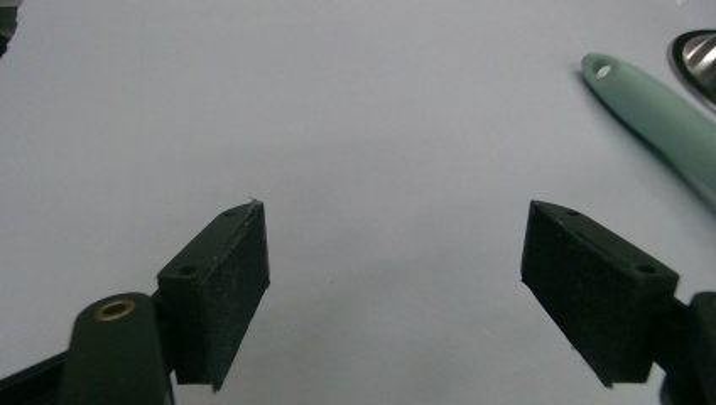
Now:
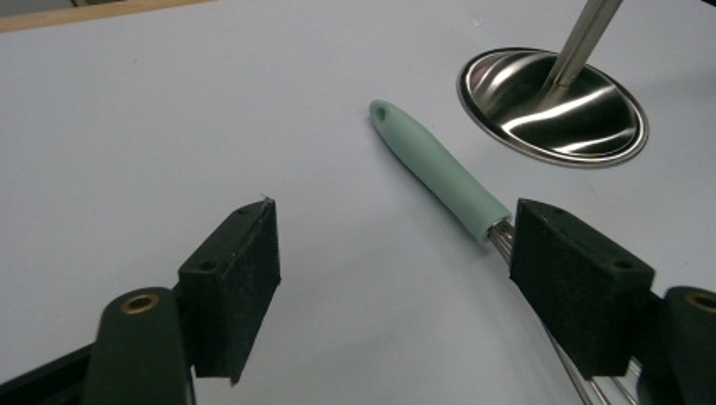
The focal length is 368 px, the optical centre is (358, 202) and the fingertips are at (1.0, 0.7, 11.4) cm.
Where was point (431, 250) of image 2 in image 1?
[663, 214]
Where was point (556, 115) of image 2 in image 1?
out of view
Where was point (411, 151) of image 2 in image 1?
[644, 107]
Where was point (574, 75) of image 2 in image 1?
out of view
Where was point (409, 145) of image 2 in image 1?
[642, 102]
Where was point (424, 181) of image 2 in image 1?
[656, 142]
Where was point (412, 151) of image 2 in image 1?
[647, 107]
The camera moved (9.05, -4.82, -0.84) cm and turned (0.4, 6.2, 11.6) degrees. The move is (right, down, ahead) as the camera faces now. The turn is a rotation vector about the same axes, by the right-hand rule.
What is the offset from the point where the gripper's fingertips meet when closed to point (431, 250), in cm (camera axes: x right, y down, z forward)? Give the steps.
In image 1: (663, 214)
Lens distortion: small
Without the rotation = (663, 214) rotated by (-0.4, -6.2, -11.6) degrees = (598, 163)
Shift in x = 598 − 431 = 167 px
Pixels from centre = 598 − 358 = 240 px
Depth = (focal length × move right − pixels from centre × move ahead) / shift = (368 × 9.05 − 240 × (-0.84)) / 167 = (3330.4 − (-201.6)) / 167 = 3532 / 167 = 21.1 cm
Right of the camera = (x − centre x) × depth / focal length = (431 − 358) × 21.1 / 368 = 4.2 cm
Down from the camera = (y − centre y) × depth / focal length = (250 − 202) × 21.1 / 368 = 2.8 cm
From the fingertips = (right, down, depth) − fingertips = (4.2, 2.8, 21.1) − (1.0, 0.7, 11.4) = (3.2, 2.1, 9.7) cm
Between the fingers? no
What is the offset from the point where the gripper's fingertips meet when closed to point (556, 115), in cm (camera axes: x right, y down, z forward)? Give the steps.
In image 1: out of view, so can't triangulate
Estimated depth ≈ 27.0 cm
Right of the camera ≈ 14.7 cm
Down from the camera ≈ -6.5 cm
From the fingertips = (right, down, depth) − fingertips = (14.7, -6.5, 27.0) − (1.0, 0.7, 11.4) = (13.7, -7.2, 15.6) cm
Between the fingers? no
